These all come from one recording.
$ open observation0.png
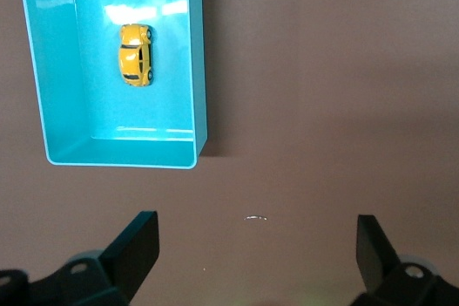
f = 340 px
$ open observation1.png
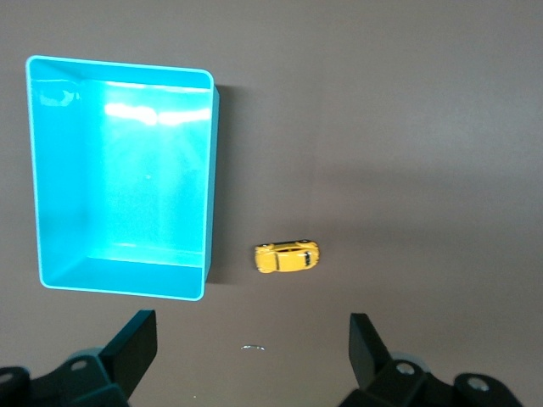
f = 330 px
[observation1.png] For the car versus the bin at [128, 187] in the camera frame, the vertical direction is down.
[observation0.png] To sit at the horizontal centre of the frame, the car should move right.
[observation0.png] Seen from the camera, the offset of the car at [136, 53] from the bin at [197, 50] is 106 millimeters to the left, 1 millimeter down and 24 millimeters forward.
